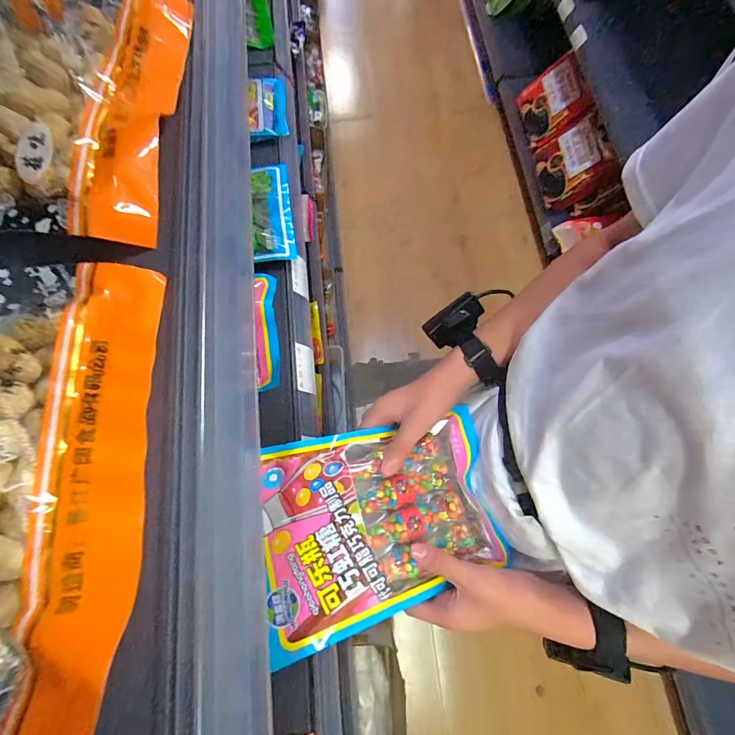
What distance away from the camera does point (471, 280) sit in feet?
6.57

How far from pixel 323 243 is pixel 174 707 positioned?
4.786ft

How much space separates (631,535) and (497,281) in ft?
6.08

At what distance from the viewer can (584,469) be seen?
29.3 centimetres

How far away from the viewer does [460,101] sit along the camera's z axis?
1.54m

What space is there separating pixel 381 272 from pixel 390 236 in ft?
0.60

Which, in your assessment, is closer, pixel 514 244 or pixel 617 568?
pixel 617 568

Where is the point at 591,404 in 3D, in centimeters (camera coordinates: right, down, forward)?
(16.3, 2.7, 28.1)

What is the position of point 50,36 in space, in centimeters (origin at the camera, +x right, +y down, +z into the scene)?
(-18.0, -18.8, 21.8)

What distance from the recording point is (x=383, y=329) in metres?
2.01

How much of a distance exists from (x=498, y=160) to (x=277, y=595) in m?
1.83

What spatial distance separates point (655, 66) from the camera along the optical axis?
1053 millimetres

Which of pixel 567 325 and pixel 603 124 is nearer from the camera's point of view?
pixel 567 325

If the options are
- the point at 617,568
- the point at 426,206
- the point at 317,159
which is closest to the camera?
the point at 617,568

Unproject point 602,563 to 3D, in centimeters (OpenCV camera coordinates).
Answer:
(19.0, 15.8, 31.2)

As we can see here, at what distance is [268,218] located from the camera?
0.58 m

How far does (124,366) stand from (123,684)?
0.410ft

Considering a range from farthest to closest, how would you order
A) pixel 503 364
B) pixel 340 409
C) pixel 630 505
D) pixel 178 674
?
pixel 340 409 → pixel 503 364 → pixel 630 505 → pixel 178 674

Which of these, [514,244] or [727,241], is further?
[514,244]

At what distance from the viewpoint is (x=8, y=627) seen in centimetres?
14.6

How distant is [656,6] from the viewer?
98.5cm

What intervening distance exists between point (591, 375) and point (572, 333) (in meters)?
0.05

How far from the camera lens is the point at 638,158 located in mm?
293
